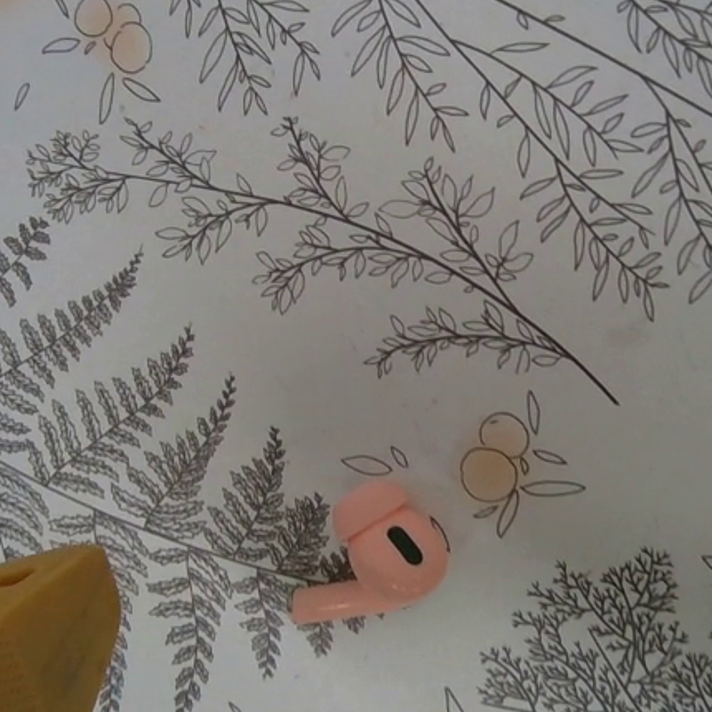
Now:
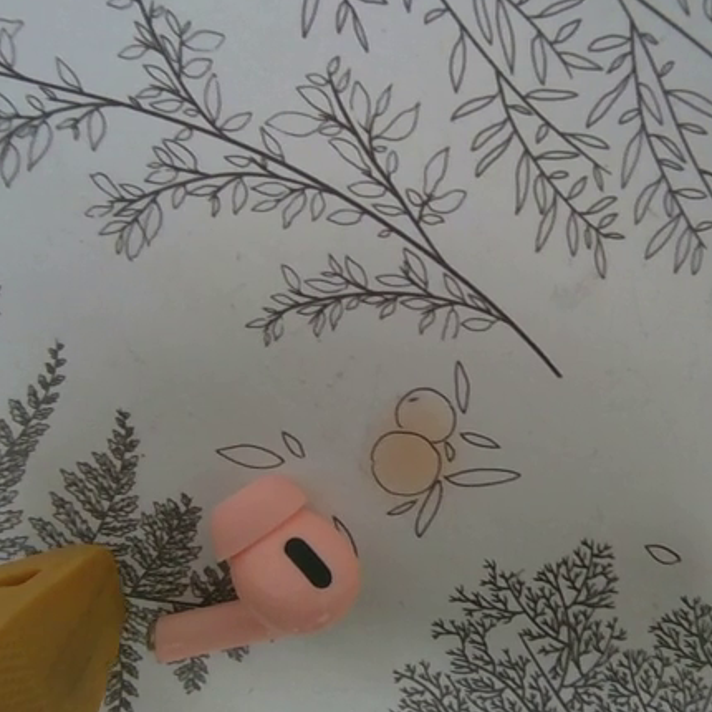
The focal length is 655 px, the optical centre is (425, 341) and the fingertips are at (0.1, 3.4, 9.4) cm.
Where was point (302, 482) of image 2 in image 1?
[405, 486]
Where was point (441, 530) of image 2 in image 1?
[518, 532]
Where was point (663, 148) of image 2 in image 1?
[700, 210]
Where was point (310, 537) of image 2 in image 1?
[408, 527]
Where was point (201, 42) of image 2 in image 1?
[333, 154]
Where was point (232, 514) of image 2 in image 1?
[348, 506]
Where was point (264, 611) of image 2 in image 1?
[371, 585]
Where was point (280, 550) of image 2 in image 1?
[384, 535]
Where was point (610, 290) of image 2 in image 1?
[658, 331]
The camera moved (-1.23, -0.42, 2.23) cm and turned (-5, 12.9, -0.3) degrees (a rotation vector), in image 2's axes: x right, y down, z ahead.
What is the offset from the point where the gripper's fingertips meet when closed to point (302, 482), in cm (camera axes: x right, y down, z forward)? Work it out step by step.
Same point in image 1: (405, 486)
Lens distortion: small
Without the rotation = (405, 486) rotated by (5, -12.9, 0.3) degrees = (255, 430)
Parallax in y = 430 - 482 = -52 px
Pixels from centre = 430 - 341 = 89 px
Depth = (focal length * move down - pixels from centre * move ahead) / parallax = (655 * (-0.42) - 89 * 2.23) / (-52) = (-275.1 - 198.47) / (-52) = -473.57 / (-52) = 9.1 cm
Right of the camera = (x - centre x) * depth / focal length = (302 - 425) * 9.1 / 655 = -1.7 cm
Down from the camera = (y - centre y) * depth / focal length = (482 - 341) * 9.1 / 655 = 2.0 cm
Offset = (right, down, depth) - fingertips = (-1.7, 2.0, 9.1) - (0.1, 3.4, 9.4) = (-1.8, -1.4, -0.3) cm
Between the fingers? maybe
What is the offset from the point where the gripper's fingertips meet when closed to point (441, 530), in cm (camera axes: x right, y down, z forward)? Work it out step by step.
Same point in image 1: (518, 532)
Lens distortion: small
Without the rotation = (518, 532) rotated by (5, -12.9, 0.3) degrees = (368, 470)
Parallax in x = 368 - 441 = -73 px
Pixels from centre = 368 - 425 = -57 px
Depth = (focal length * move right - pixels from centre * move ahead) / parallax = (655 * (-1.23) - (-57) * 2.23) / (-73) = (-805.65 - (-127.11)) / (-73) = -678.54 / (-73) = 9.3 cm
Right of the camera = (x - centre x) * depth / focal length = (441 - 425) * 9.3 / 655 = 0.2 cm
Down from the camera = (y - centre y) * depth / focal length = (530 - 341) * 9.3 / 655 = 2.7 cm
Offset = (right, down, depth) - fingertips = (0.2, 2.7, 9.3) - (0.1, 3.4, 9.4) = (0.1, -0.7, -0.1) cm
Between the fingers? yes
